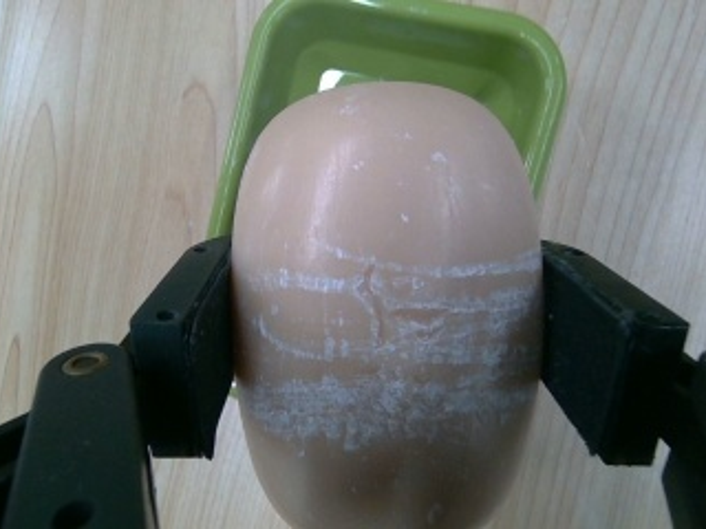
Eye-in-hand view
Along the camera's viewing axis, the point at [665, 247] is 16.3 cm out.
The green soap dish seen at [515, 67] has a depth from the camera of 14.1 cm.
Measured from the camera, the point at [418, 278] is 6.7 cm away.
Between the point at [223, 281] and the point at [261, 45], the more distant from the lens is the point at [261, 45].
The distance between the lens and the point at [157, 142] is 18.2 cm.
